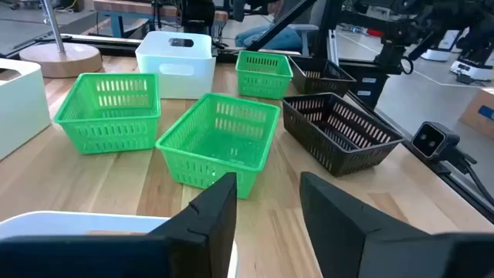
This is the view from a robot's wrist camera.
[request] left or right of the jaws: the green basket at pixel column 100, row 127
Options: right | left
[reply] left
[request] left or right of the jaws: the white basket at pixel column 182, row 64
Options: right | left
[reply] left
[request] left or right of the jaws: the black basket at pixel column 350, row 142
Options: right | left
[reply] right
[request] what's the forward distance to the black basket at pixel column 350, row 142 from the fingertips along the tool axis
Options: 5.6 inches | 47.0 inches | 23.2 inches | 11.4 inches
[reply] 11.4 inches
[request] Measured only along the gripper's pointing direction, how far away from the fingertips is the white basket at pixel column 182, row 64?
Options: 14.1 inches | 30.2 inches | 20.7 inches | 44.2 inches
[reply] 14.1 inches
